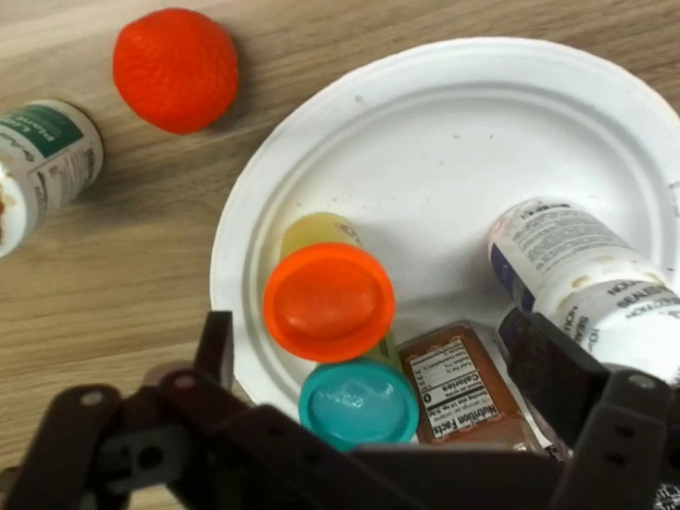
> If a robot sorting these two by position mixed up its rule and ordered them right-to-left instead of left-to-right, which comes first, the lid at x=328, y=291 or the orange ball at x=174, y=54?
The lid
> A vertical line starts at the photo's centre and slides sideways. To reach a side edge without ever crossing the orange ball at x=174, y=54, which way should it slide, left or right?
Right
